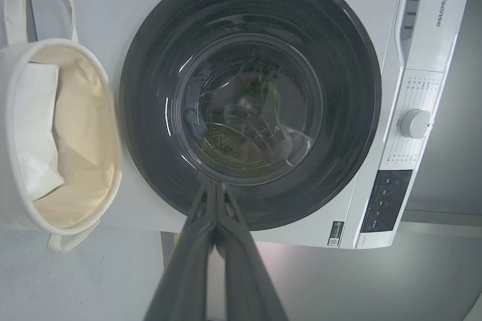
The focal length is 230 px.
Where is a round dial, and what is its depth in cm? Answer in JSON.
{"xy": [415, 124], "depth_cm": 43.2}
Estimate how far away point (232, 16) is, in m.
0.383
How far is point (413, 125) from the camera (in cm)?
43.3
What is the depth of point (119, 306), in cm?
100.1
